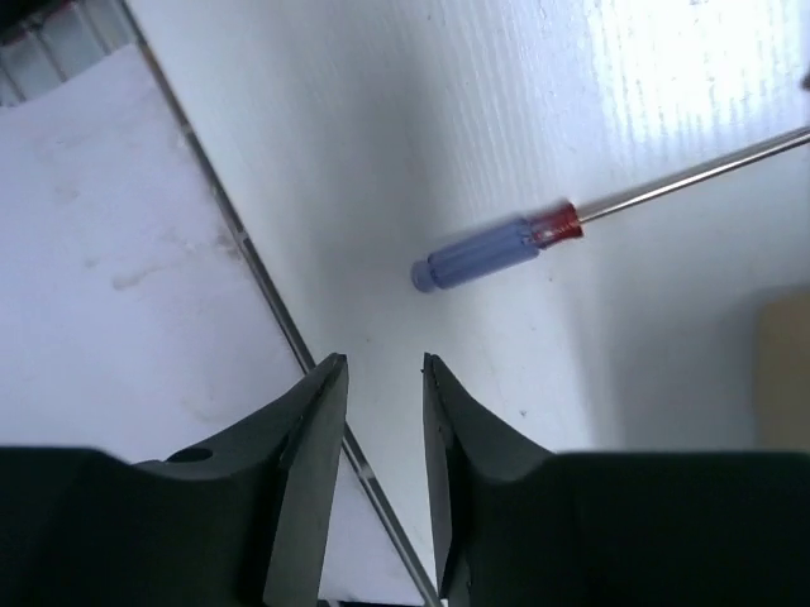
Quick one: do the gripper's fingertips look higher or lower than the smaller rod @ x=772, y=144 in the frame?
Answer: The gripper's fingertips are lower in the frame.
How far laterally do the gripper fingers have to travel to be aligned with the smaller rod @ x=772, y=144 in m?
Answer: 0.136 m to the right.
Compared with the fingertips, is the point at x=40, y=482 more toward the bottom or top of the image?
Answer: The point at x=40, y=482 is nearer the bottom of the image than the fingertips.
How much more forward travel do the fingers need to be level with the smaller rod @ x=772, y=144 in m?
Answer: It's 0.075 m.
